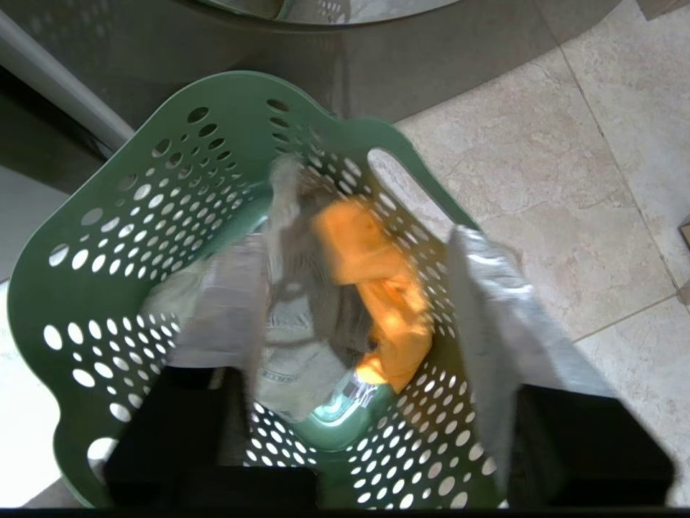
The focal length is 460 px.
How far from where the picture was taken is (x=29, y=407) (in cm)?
60.8

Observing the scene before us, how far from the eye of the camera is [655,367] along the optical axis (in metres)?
0.693

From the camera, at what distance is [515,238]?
69.6cm

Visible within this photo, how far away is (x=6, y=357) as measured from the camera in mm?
608

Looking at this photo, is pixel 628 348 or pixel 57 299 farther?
pixel 628 348

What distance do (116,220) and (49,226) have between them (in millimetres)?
71

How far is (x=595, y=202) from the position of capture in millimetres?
709

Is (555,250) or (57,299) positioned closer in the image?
(57,299)

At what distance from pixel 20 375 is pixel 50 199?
29.3cm

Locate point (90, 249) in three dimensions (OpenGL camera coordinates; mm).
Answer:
(-225, 9, -396)

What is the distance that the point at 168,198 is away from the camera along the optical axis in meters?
0.444

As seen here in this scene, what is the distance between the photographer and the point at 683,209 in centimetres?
71.7

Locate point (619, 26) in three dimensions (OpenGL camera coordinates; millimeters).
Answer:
(424, 359, -736)

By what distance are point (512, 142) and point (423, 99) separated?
0.542 ft

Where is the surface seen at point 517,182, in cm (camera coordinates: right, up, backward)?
(25.6, 11.4, -70.3)

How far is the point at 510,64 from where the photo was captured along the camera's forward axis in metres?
0.675

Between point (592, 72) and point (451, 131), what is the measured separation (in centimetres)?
24.2

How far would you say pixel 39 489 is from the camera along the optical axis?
0.605 meters

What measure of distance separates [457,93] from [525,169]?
0.151m

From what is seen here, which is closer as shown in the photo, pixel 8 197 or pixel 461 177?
pixel 8 197

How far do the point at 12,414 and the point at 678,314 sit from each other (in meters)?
0.961
